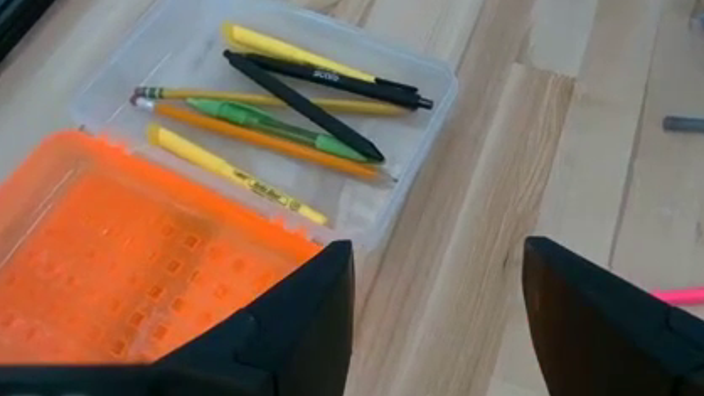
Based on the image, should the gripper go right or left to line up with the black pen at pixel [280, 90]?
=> left
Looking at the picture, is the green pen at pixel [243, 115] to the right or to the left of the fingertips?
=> left
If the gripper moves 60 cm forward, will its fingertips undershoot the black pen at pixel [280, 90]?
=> no
